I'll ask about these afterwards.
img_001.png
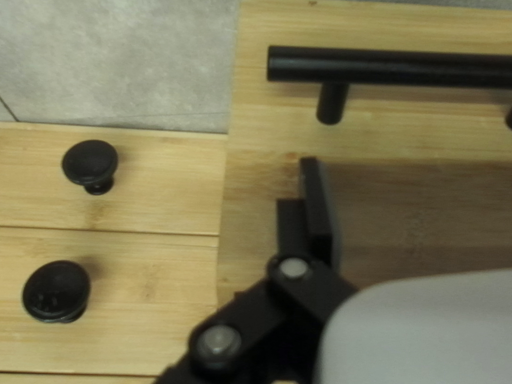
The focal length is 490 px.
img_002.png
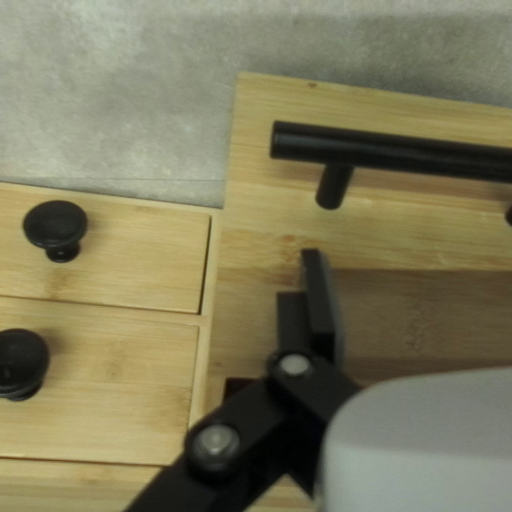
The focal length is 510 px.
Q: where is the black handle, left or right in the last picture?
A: left
